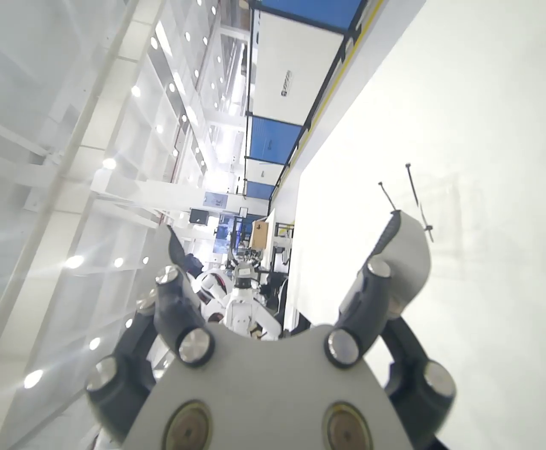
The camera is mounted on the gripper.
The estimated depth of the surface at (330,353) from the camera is 0.06 meters.
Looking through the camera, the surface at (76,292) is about 3.28 meters away.
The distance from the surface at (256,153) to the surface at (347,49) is 2.26 meters.
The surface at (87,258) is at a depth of 3.52 meters.
